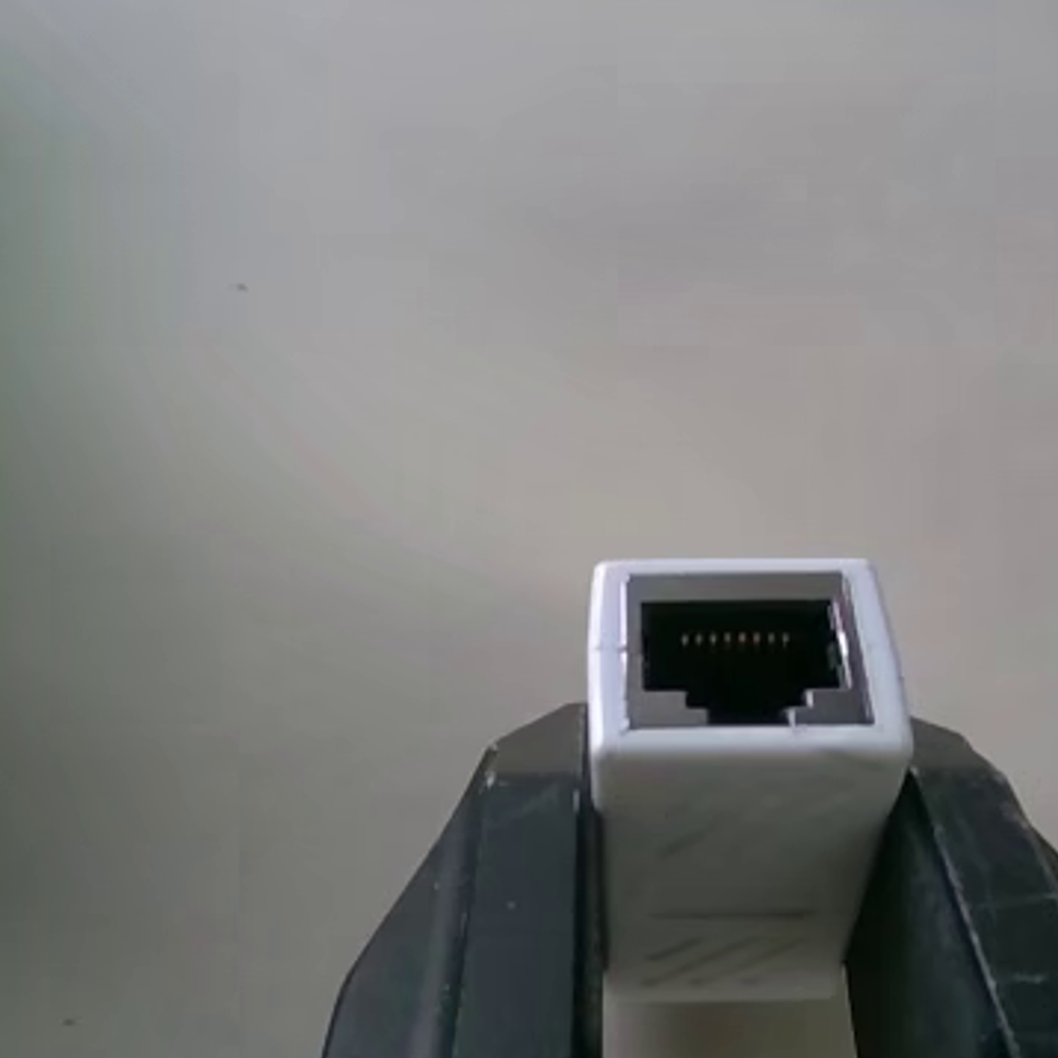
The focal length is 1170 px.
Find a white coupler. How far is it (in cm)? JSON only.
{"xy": [743, 760], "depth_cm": 7.5}
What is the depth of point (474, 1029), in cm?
6.2
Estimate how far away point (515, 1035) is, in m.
0.061
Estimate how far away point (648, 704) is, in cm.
7.6
